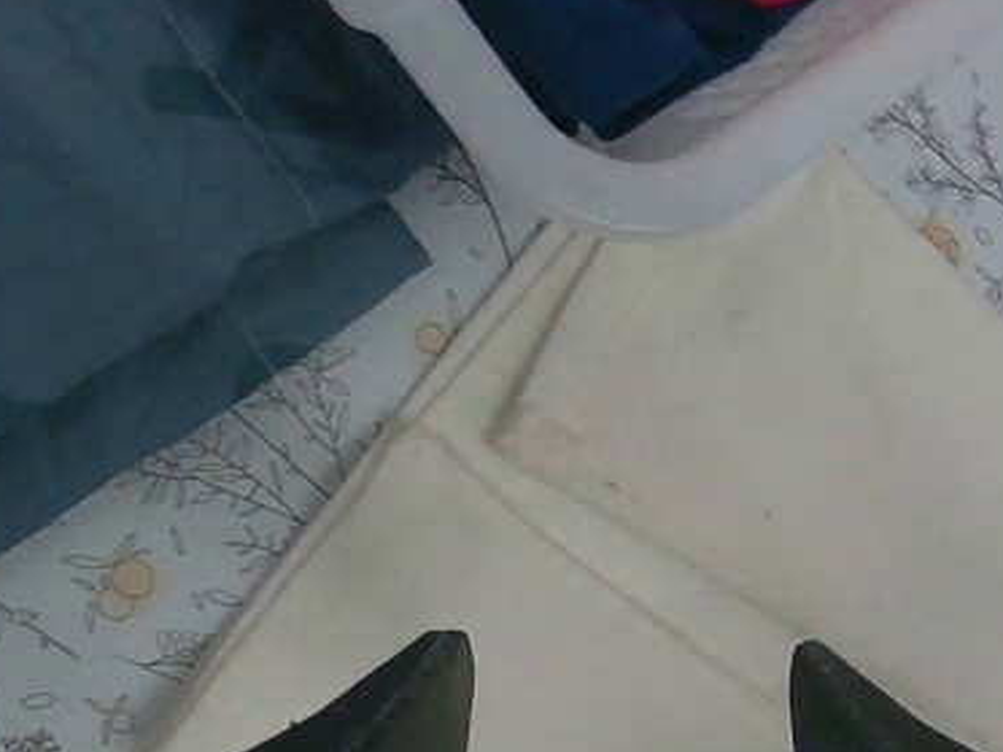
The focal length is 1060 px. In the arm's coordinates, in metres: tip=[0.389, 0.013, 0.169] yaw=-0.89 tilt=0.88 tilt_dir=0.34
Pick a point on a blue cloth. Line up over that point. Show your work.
Blue cloth: at (602, 52)
Where the gripper would land: (423, 568)
Offset right in the picture: about 0.018 m
Offset up in the picture: about 0.109 m
Picture right, in the arm's axes = (cos(yaw), sin(yaw)) = (cos(-0.89), sin(-0.89)) = (0.629, -0.777)
Picture up, in the arm's axes = (-sin(yaw), cos(yaw)) = (0.777, 0.629)
Move = offset right * picture right + offset up * picture up = 0.018 * (0.629, -0.777) + 0.109 * (0.777, 0.629) = (0.096, 0.055) m
New position = tip + move = (0.389, 0.013) + (0.096, 0.055) = (0.485, 0.068) m
Distance to move = sqrt(0.096^2 + 0.055^2) = 0.111 m
Already lined up (within 0.02 m)? 0.111 >= 0.02, so no
